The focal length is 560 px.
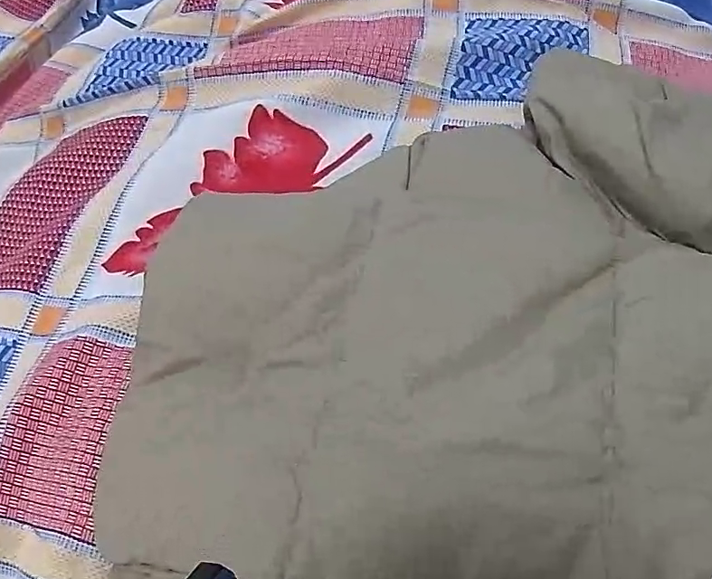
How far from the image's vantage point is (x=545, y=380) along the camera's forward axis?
7.28 inches

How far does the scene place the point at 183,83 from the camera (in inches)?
15.04

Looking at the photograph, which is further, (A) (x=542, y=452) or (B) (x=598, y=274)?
(B) (x=598, y=274)

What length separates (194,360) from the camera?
217mm

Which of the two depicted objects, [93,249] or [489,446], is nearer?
[489,446]

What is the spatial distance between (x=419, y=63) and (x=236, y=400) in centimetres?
26.2

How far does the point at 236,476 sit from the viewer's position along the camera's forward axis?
7.35 inches

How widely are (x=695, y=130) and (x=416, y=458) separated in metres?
0.209

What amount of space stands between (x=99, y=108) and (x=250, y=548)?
36.4 cm

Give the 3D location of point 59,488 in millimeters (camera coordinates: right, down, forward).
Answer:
(-140, 80, 220)

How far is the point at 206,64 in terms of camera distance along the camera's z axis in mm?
394

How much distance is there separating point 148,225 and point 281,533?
0.700 ft

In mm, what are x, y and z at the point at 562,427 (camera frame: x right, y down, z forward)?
(68, 45, 173)

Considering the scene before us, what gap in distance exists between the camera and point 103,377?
0.252 metres

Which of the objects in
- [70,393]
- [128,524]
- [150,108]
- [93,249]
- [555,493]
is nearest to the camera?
[555,493]

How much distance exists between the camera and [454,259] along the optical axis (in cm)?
22.2

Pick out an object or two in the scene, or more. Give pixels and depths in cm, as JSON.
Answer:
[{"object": "bedspread", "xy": [283, 60], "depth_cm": 37.2}, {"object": "khaki puffer jacket", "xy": [511, 378], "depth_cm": 18.7}]

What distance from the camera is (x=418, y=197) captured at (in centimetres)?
25.2
